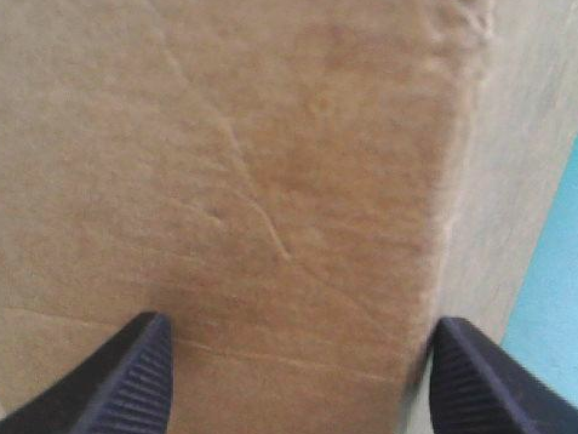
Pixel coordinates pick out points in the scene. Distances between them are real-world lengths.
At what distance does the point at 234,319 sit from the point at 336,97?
5.3cm

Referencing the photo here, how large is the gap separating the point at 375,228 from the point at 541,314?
16.8 centimetres

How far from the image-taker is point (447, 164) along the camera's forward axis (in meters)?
0.087

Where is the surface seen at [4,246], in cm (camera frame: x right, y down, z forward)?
(-6.3, 0.7, 13.5)

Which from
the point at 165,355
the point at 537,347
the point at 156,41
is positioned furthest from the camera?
the point at 537,347

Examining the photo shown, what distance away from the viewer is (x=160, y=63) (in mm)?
95

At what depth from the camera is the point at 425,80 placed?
8.2 cm

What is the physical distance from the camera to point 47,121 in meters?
0.110

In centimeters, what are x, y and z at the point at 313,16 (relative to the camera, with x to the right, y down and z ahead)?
(0.3, -2.8, 8.2)

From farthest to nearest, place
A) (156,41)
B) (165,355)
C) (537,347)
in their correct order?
1. (537,347)
2. (165,355)
3. (156,41)

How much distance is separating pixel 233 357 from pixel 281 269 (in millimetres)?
29

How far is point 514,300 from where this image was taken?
9.20 inches

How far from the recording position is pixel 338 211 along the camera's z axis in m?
0.098

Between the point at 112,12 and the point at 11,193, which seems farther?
the point at 11,193

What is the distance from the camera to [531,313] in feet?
0.781

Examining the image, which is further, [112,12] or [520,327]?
[520,327]

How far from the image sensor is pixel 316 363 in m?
0.119

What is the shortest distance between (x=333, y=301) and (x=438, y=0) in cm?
5.5

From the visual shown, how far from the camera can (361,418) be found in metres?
0.123

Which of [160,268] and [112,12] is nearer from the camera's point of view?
[112,12]

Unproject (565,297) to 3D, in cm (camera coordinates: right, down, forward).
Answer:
(11.0, 3.2, 24.0)

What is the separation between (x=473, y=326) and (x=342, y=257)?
0.102ft

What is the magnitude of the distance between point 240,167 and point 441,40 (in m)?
0.039
